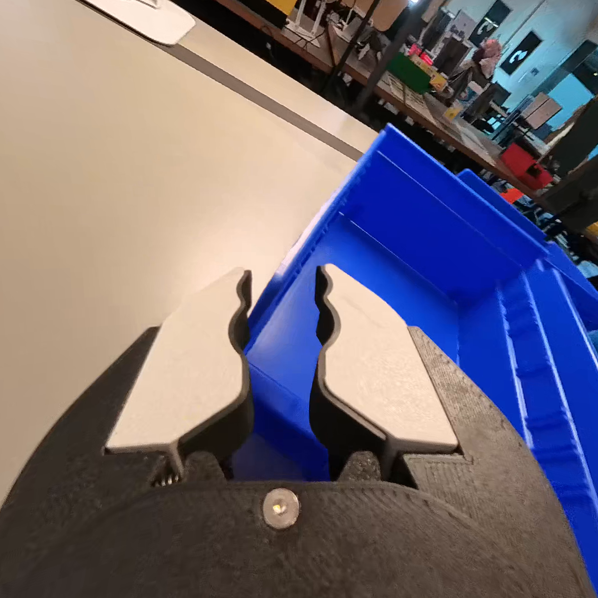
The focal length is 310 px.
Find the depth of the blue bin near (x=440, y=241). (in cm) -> approximately 35.7 centimetres
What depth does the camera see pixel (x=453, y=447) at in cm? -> approximately 6.5 centimetres
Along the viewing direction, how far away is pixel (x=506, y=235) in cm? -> approximately 33.4 centimetres
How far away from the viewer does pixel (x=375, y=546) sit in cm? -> approximately 4.7 centimetres
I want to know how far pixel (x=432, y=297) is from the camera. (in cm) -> approximately 36.8 centimetres
